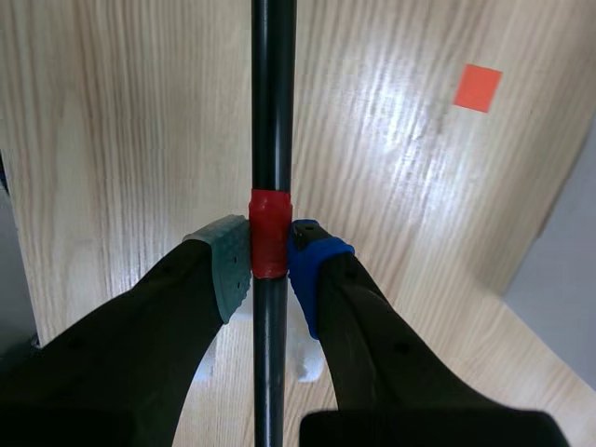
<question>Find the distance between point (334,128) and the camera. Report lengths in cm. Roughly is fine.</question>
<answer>17 centimetres</answer>
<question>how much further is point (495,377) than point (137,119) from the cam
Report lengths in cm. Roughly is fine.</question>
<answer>13 centimetres</answer>
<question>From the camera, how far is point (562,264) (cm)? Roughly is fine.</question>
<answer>20 centimetres</answer>
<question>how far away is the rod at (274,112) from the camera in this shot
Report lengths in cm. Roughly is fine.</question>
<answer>10 centimetres</answer>
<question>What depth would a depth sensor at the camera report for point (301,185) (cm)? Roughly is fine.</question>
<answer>18 centimetres</answer>
